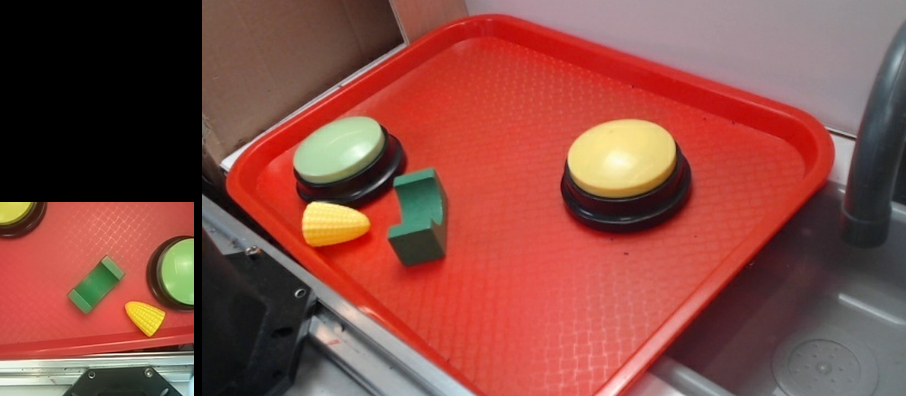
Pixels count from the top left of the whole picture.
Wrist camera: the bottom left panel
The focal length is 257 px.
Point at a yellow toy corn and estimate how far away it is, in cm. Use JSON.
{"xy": [145, 318], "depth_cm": 28.0}
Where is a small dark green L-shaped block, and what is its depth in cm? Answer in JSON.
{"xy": [95, 284], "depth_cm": 28.6}
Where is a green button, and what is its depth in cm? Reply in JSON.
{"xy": [193, 272], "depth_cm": 26.9}
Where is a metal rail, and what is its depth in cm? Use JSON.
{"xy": [96, 365], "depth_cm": 28.3}
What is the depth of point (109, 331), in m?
0.299
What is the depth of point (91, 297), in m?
0.284
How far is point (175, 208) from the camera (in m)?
0.306
